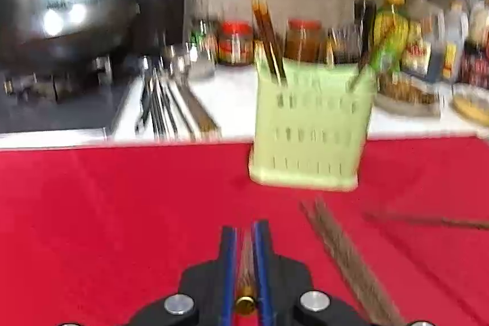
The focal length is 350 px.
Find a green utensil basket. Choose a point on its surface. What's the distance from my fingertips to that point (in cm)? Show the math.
Where the fingertips would meet: pixel (239, 242), depth ≈ 13.1 cm
Green utensil basket: pixel (310, 132), depth ≈ 40.2 cm
Forward = object depth - fingertip depth = 40.2 - 13.1 = 27.1 cm
Right of the fingertips ≈ 8.1 cm
Down from the fingertips ≈ -5.7 cm
Straight-line distance = √(forward² + right² + down²) = √(27.1² + 8.1² + (-5.7)²) = 28.9 cm
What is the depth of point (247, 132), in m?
0.561
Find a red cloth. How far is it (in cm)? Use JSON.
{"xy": [42, 252], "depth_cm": 30.1}
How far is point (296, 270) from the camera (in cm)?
9.2
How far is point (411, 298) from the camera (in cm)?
27.9
